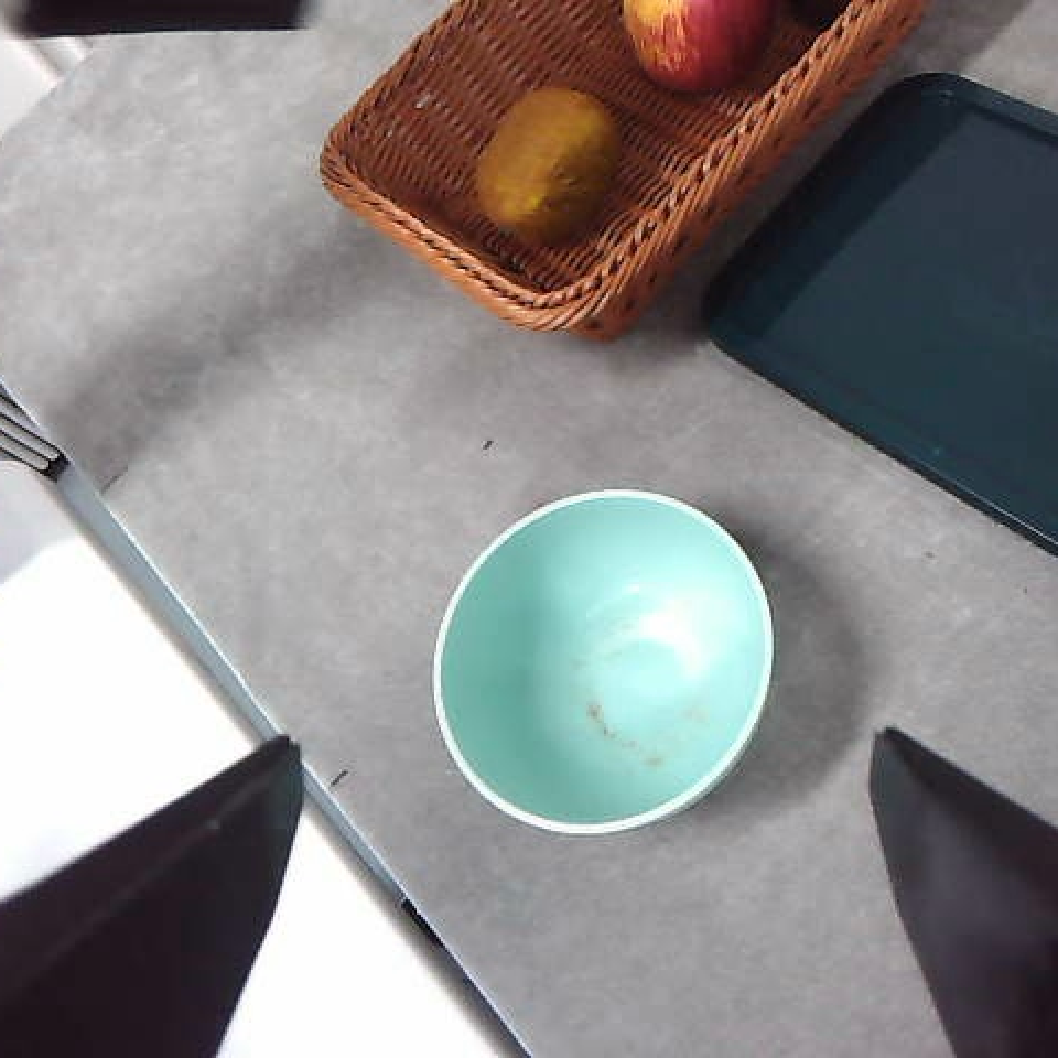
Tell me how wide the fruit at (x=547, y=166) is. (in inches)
Looks like 2.2 inches.
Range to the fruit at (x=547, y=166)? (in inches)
The fruit at (x=547, y=166) sits about 17.3 inches away.
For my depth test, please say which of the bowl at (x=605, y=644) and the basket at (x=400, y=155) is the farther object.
The basket is deeper.
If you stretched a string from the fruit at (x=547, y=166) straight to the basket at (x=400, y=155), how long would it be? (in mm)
My estimate is 102 millimetres.
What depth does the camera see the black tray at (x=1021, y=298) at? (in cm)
The black tray at (x=1021, y=298) sits about 39.7 centimetres away.
